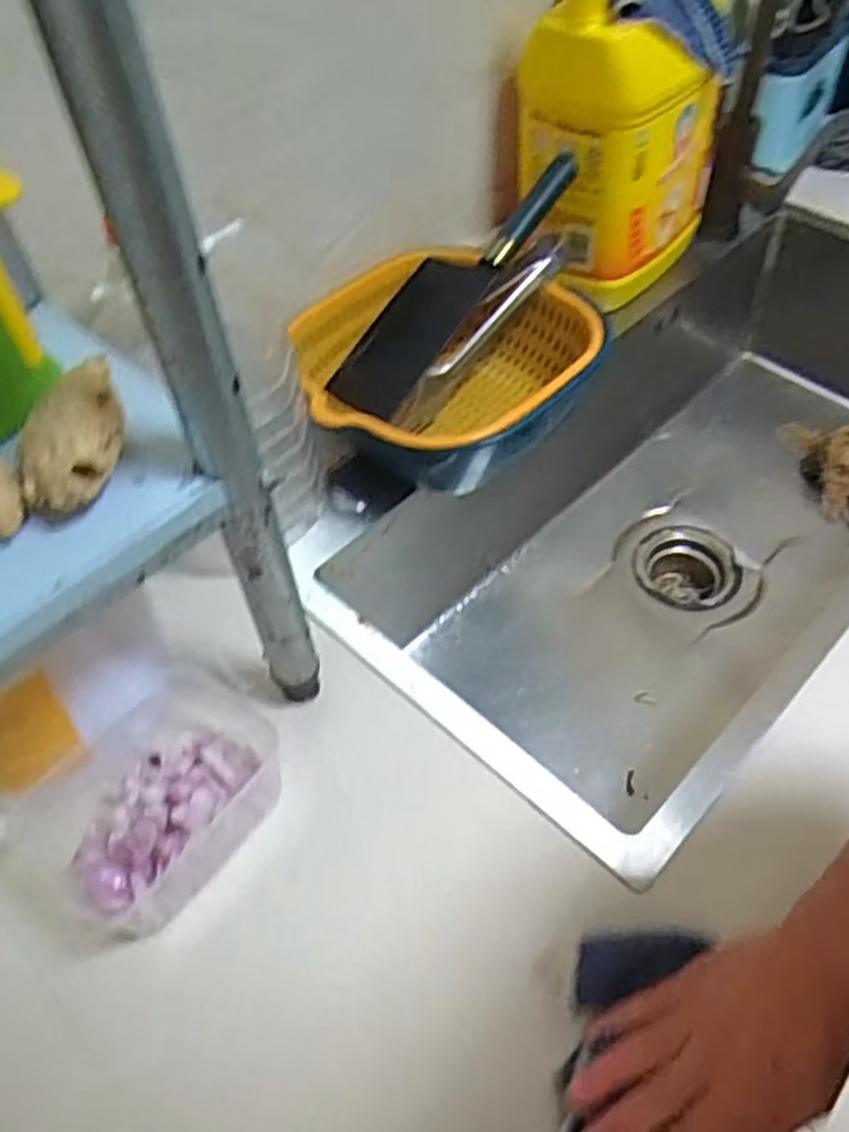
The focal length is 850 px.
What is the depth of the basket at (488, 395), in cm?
71.0
